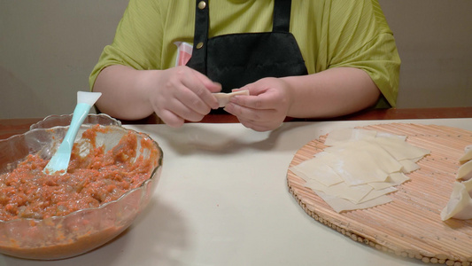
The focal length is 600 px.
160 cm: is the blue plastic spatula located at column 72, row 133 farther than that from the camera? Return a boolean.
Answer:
false
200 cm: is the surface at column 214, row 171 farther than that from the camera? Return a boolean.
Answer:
false
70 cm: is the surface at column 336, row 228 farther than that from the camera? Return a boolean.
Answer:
true
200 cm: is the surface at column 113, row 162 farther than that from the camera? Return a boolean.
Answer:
false
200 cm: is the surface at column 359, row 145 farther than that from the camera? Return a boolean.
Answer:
false
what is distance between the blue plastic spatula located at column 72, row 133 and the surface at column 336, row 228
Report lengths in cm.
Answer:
approx. 45.8 cm
